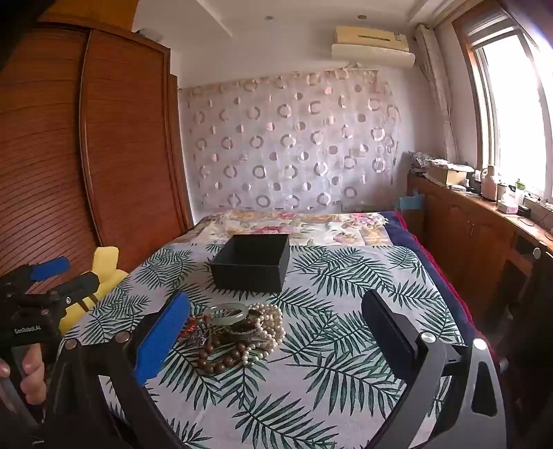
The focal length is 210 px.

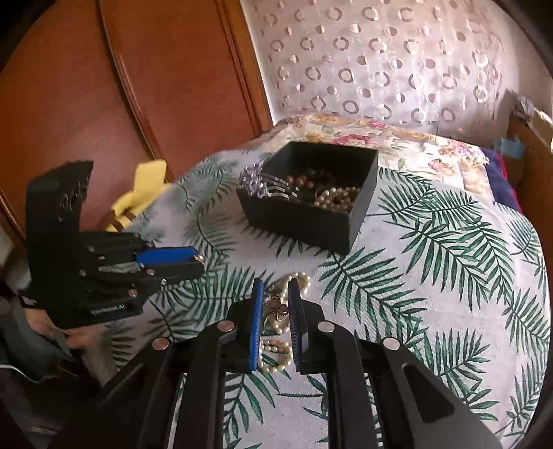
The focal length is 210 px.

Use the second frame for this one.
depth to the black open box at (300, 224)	0.21 m.
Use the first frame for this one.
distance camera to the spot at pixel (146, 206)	1.10 m.
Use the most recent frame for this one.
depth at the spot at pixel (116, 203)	0.51 m.
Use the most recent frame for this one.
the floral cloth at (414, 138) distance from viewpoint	0.91 m.
